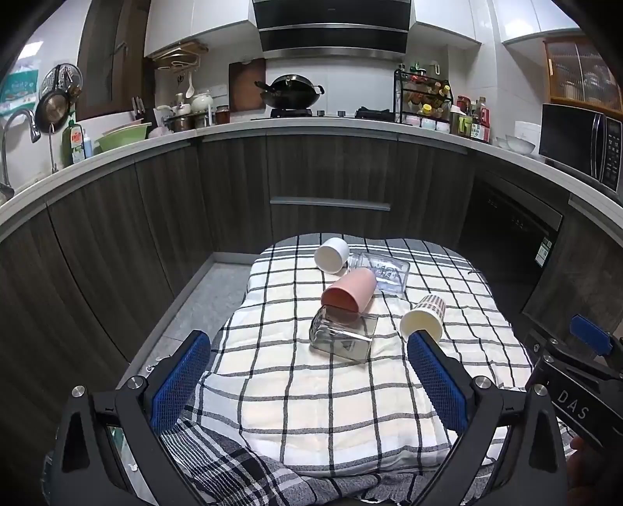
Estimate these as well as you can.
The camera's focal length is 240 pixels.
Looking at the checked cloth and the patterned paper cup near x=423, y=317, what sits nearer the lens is the checked cloth.
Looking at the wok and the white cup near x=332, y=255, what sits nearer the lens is the white cup.
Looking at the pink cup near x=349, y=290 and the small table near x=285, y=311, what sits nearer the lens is the pink cup.
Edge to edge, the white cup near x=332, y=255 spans 7 centimeters.
